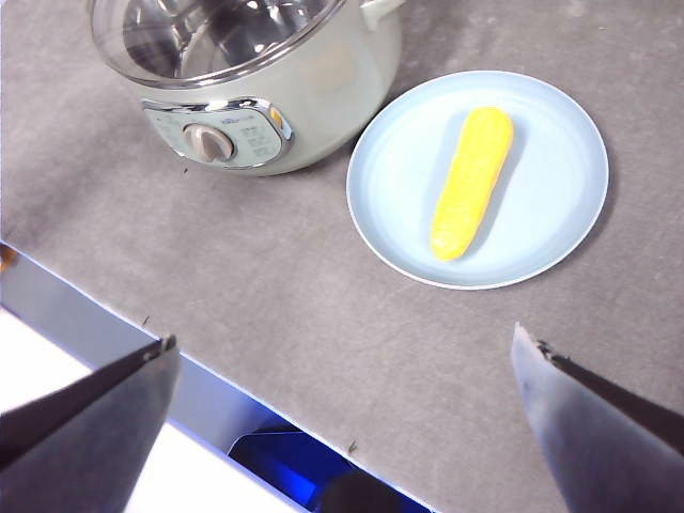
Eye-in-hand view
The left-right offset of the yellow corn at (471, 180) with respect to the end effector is 92 millimeters right.
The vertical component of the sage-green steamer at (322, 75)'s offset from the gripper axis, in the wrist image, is 67 millimeters up.
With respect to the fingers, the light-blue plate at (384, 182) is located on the right.
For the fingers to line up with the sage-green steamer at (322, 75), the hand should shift 20 millimeters left.
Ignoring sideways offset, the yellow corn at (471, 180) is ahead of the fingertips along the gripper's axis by 244 millimeters.
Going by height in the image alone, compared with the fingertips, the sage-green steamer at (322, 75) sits higher.
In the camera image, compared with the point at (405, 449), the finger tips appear higher.
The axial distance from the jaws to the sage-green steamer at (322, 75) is 270 millimeters.
